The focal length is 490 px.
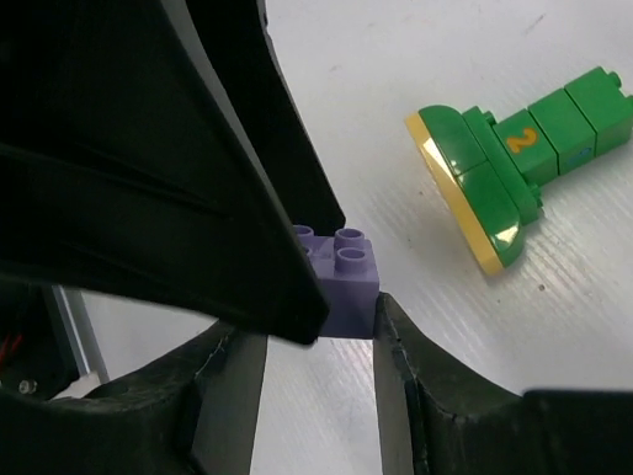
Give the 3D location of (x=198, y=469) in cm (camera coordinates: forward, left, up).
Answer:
(7.6, 1.9, -3.7)

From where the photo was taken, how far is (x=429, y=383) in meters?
0.078

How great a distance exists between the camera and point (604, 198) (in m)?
0.240

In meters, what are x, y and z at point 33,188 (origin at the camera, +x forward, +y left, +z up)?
(0.090, 0.052, 0.009)

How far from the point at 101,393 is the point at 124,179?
3.8 cm

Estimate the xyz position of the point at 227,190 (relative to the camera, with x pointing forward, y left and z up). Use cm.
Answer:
(9.1, 1.6, 0.9)

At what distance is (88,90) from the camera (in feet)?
0.278

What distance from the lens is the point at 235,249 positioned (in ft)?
0.311

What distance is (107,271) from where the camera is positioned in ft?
0.319

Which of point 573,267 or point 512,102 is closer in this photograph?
point 573,267

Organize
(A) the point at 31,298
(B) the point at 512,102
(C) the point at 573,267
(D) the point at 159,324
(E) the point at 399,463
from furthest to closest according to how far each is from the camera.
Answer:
(A) the point at 31,298 → (D) the point at 159,324 → (B) the point at 512,102 → (C) the point at 573,267 → (E) the point at 399,463

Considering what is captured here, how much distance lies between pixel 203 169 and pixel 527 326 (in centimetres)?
20.8

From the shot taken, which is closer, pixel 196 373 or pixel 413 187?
pixel 196 373

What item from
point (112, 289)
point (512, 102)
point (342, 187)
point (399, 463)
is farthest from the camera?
point (342, 187)

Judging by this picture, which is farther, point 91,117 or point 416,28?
point 416,28

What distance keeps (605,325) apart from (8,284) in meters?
0.410

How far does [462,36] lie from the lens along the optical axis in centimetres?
30.0

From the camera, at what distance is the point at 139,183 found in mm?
91

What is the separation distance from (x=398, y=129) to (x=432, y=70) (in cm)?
4.3

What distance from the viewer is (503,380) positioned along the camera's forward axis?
0.240 metres

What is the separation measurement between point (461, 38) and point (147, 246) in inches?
10.64

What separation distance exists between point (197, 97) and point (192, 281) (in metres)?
0.036

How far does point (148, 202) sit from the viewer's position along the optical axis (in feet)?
0.302
